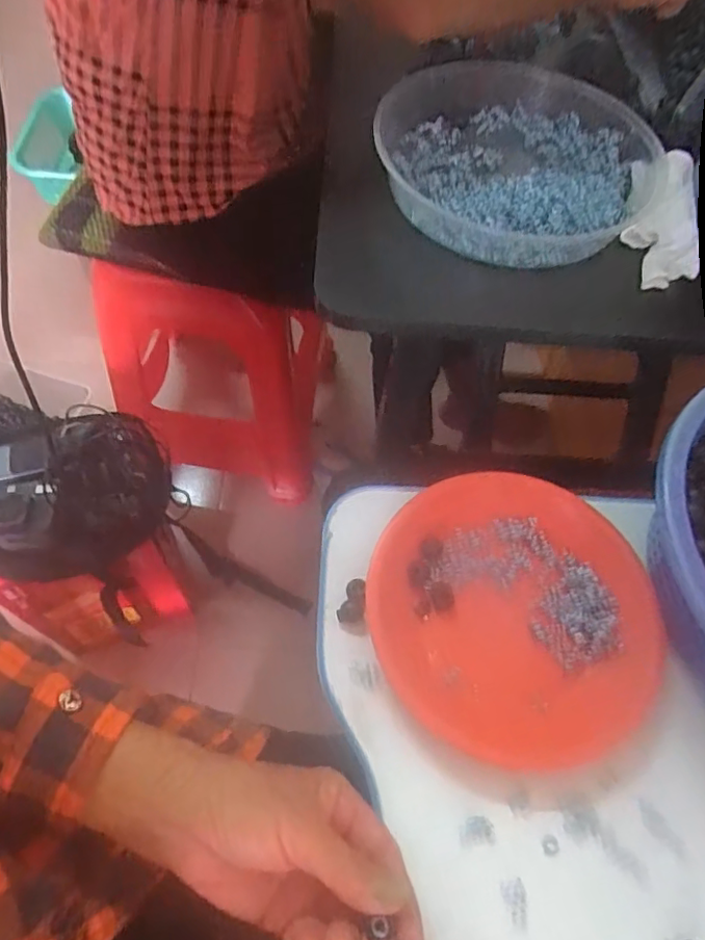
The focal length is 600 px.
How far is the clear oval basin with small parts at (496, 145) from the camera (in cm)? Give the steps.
Edges: (378, 158), (665, 158)
Physical span ≈ 24.4 cm
Span in the image = 665 - 378 = 287 px
Depth = focal length × physical span / span in the image = 600 × 24.4 / 287 = 51.0 cm
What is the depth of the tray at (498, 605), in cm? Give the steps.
Edges: (366, 622), (663, 624)
Physical span ≈ 20.5 cm
Span in the image = √((663 - 366)² + (624 - 622)²) = 297 px
Depth = focal length × physical span / span in the image = 600 × 20.5 / 297 = 41.4 cm
